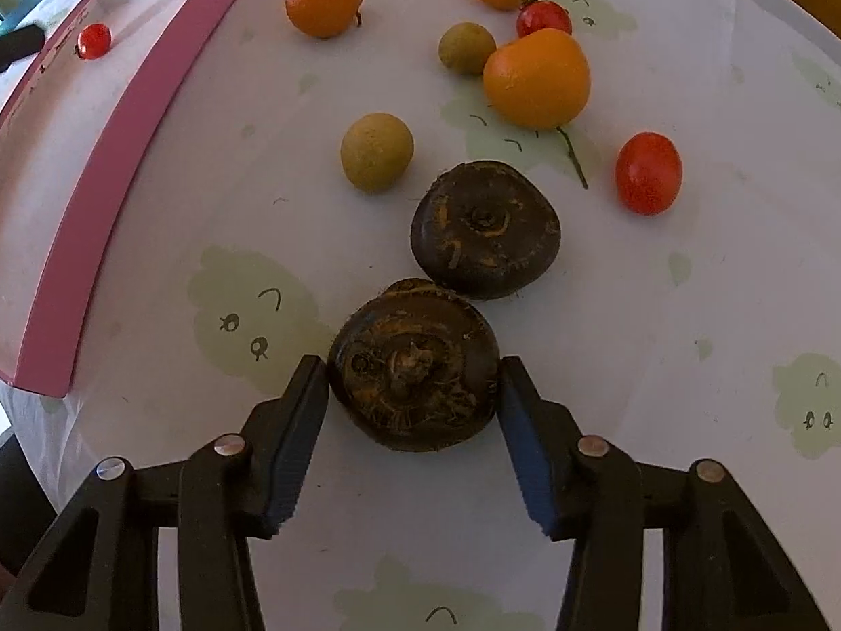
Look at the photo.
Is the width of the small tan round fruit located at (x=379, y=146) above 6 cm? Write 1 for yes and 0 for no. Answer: 0
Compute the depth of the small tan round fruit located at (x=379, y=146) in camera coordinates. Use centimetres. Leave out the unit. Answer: 13.6
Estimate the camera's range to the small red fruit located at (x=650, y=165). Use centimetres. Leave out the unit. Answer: 12.3
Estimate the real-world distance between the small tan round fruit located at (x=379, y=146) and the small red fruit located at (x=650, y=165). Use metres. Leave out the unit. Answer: 0.093
